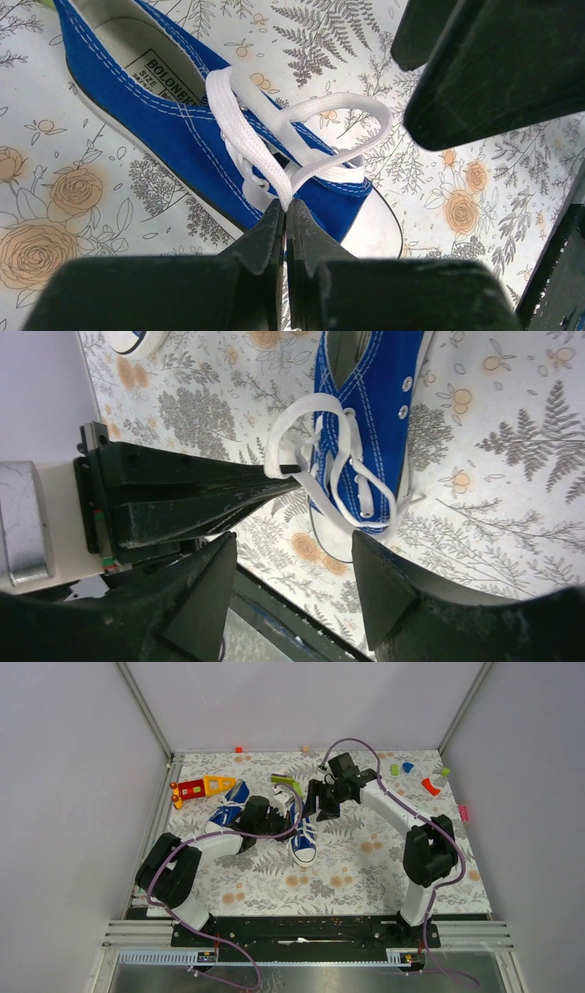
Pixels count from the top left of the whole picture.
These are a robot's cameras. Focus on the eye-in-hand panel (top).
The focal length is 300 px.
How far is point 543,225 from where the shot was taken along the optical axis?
0.316 meters

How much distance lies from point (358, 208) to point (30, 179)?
199mm

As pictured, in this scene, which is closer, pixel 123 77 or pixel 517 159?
pixel 123 77

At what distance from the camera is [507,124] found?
0.063 m

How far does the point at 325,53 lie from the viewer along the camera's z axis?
253 mm

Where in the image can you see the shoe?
(151, 117)

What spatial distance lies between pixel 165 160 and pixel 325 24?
0.583 feet

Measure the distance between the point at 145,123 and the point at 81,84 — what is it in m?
0.049

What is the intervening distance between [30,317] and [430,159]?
291 millimetres

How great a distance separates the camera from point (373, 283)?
31 millimetres

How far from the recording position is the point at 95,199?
18.3cm

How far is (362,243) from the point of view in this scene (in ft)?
0.788

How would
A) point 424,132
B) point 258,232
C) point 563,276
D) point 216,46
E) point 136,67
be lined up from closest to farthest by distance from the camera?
point 424,132
point 258,232
point 136,67
point 216,46
point 563,276

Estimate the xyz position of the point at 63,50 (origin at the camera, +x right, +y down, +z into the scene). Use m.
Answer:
(-0.147, -0.075, 0.187)

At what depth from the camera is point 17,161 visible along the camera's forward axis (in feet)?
0.566

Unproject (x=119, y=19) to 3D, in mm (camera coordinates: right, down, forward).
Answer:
(-105, -90, 176)

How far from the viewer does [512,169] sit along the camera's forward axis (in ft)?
1.020

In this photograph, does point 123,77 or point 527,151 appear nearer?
point 123,77
